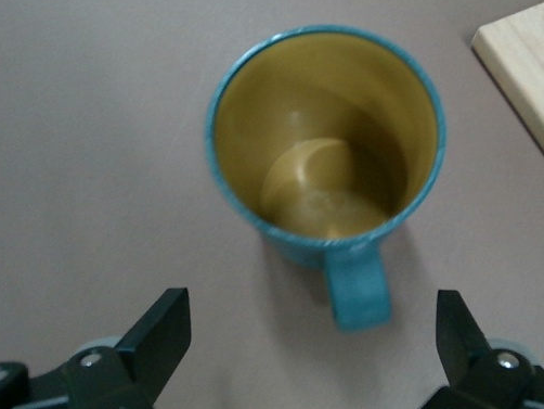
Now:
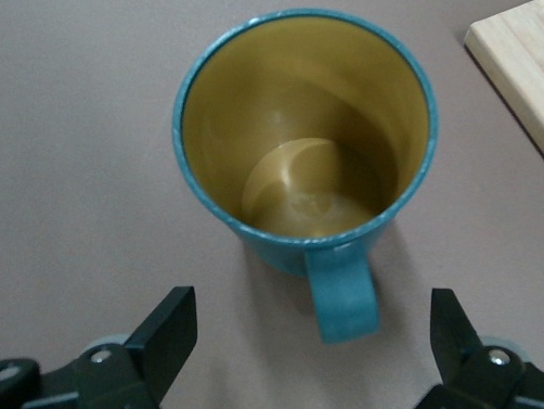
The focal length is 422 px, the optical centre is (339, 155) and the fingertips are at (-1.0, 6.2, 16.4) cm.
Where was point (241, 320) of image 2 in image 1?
[261, 308]
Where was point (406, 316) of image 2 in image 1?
[414, 306]
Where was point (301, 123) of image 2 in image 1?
[316, 125]
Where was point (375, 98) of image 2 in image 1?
[387, 105]
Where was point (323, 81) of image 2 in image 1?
[338, 89]
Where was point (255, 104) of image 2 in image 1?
[275, 110]
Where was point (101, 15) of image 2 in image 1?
[123, 18]
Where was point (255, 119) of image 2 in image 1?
[274, 123]
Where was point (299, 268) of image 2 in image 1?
[317, 263]
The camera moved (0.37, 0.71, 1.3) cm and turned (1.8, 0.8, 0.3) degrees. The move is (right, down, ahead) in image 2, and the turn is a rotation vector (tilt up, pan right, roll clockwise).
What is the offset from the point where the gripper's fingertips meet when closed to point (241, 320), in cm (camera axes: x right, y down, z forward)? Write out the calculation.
Match in image 1: (261, 308)
Lens distortion: small
Without the rotation = (261, 308) rotated by (-1.8, -0.8, -0.3) degrees = (255, 324)
Disparity in x = 255 - 241 = 14 px
Pixels from centre = 255 - 339 = -84 px
Depth = (focal length × move right - pixels from centre × move ahead) / disparity = (422 × 0.37 - (-84) × 1.3) / 14 = (156.14 - (-109.2)) / 14 = 265.34 / 14 = 19.0 cm
Right of the camera = (x - centre x) × depth / focal length = (241 - 339) × 19.0 / 422 = -4.4 cm
Down from the camera = (y - centre y) × depth / focal length = (320 - 155) × 19.0 / 422 = 7.4 cm
From the fingertips = (right, down, depth) - fingertips = (-4.4, 7.4, 19.0) - (-1.0, 6.2, 16.4) = (-3.4, 1.2, 2.6) cm
Would the fingertips close on that exact spot? no
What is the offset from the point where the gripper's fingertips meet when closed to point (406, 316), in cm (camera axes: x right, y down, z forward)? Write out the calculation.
Match in image 1: (414, 306)
Lens distortion: small
Without the rotation = (414, 306) rotated by (-1.8, -0.8, -0.3) degrees = (410, 320)
Disparity in x = 410 - 406 = 4 px, too small to triangulate
Estimated depth ≈ 19.9 cm
Right of the camera = (x - centre x) × depth / focal length = (406 - 339) × 19.9 / 422 = 3.2 cm
Down from the camera = (y - centre y) × depth / focal length = (316 - 155) × 19.9 / 422 = 7.6 cm
From the fingertips = (right, down, depth) - fingertips = (3.2, 7.6, 19.9) - (-1.0, 6.2, 16.4) = (4.2, 1.4, 3.5) cm
Would the fingertips close on that exact spot? no
